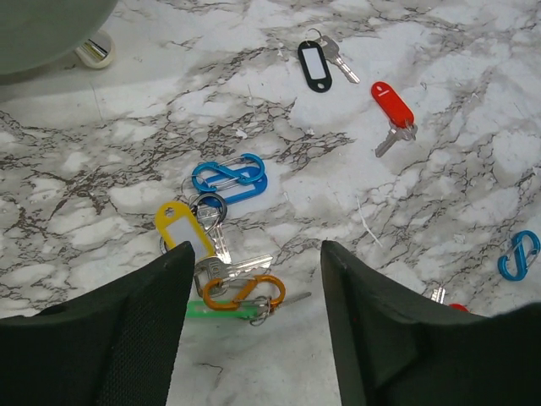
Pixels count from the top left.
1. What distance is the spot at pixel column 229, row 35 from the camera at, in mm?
Approximately 270 mm.
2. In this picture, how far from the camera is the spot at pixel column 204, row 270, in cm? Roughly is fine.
Maybe 21 cm.
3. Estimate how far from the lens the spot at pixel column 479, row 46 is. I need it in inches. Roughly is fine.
The spot at pixel column 479, row 46 sits about 14 in away.
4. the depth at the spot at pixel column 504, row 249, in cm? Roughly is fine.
Approximately 27 cm.
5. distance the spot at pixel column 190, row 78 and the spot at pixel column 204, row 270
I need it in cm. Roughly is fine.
Roughly 14 cm.
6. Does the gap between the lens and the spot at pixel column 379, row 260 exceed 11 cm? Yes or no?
yes
